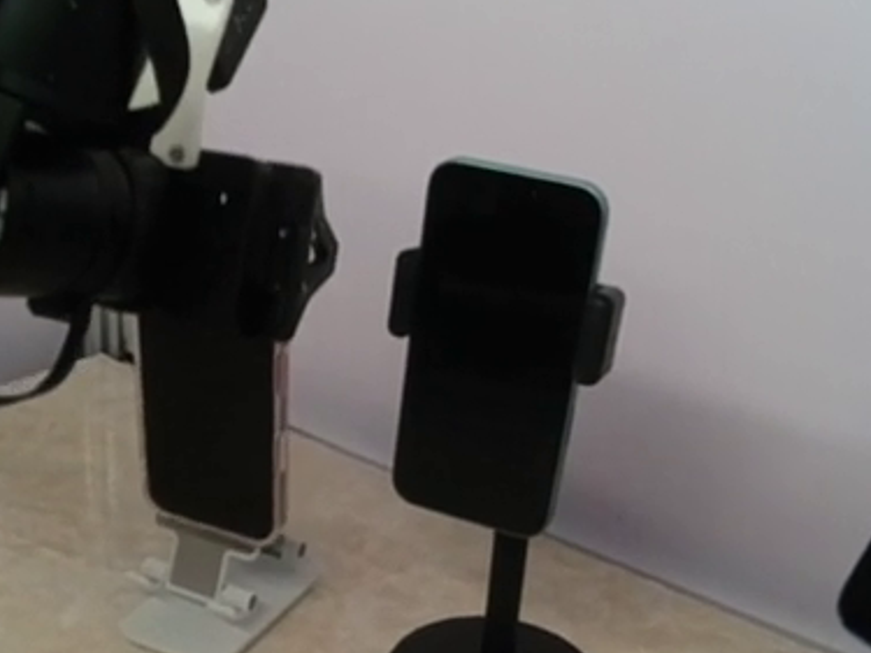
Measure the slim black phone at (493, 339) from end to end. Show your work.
Actual size: about 14.5 cm
Endpoints: (461, 517), (524, 170)
Size in the image = sqrt((524 - 461)^2 + (517 - 170)^2) = 353 px
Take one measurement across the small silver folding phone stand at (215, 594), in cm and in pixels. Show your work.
Actual size: about 8.0 cm
Endpoints: (141, 567), (281, 618)
Size in the image = sqrt((281 - 141)^2 + (618 - 567)^2) = 149 px
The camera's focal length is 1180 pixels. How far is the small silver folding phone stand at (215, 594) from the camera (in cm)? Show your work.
Distance = focal length * actual size / size in the image = 1180 * 8.0 / 149 = 63.4 cm
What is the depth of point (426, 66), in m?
0.724
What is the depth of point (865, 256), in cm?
59.4
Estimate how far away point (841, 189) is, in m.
0.591
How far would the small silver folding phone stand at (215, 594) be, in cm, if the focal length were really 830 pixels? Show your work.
Distance = focal length * actual size / size in the image = 830 * 8.0 / 149 = 44.6 cm
